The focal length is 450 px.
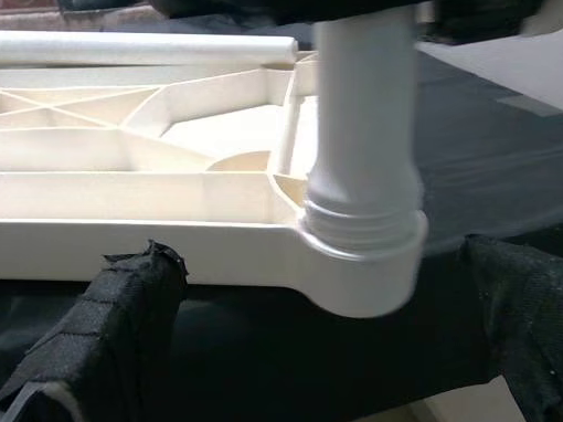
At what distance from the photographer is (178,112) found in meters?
0.38

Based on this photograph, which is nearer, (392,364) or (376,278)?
(376,278)

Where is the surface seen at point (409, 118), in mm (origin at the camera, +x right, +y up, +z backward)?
(47, 34, -162)

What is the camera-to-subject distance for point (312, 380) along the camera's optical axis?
0.757 ft

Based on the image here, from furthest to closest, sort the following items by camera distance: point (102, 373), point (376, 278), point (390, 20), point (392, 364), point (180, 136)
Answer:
point (180, 136) > point (392, 364) > point (376, 278) > point (390, 20) > point (102, 373)

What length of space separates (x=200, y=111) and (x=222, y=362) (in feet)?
0.78

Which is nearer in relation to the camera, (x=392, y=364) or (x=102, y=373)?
(x=102, y=373)

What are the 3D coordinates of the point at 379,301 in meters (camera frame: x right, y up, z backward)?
(0.042, -0.039, -0.189)

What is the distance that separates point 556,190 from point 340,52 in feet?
0.67

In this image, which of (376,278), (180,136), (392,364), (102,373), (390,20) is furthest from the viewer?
(180,136)

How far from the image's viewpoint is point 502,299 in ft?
0.28

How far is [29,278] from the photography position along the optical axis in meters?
0.22

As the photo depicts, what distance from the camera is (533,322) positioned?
0.07 meters

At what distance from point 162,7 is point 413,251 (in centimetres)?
78.1

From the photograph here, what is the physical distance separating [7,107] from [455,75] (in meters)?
0.46

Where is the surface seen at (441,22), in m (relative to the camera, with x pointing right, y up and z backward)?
(0.050, 0.060, -0.139)

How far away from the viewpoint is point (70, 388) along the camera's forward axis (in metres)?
0.06

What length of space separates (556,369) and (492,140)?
12.41 inches

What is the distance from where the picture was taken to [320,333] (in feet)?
0.72

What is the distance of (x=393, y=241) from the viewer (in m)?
0.18

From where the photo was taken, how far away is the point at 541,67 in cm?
45.8

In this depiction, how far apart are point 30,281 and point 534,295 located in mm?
226

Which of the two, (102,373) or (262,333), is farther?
(262,333)
